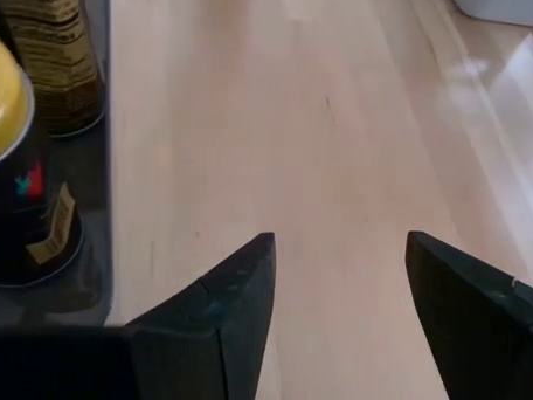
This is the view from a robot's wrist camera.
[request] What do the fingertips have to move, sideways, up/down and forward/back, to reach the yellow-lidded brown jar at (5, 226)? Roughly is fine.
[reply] Left by 10 cm, up by 0 cm, forward by 1 cm
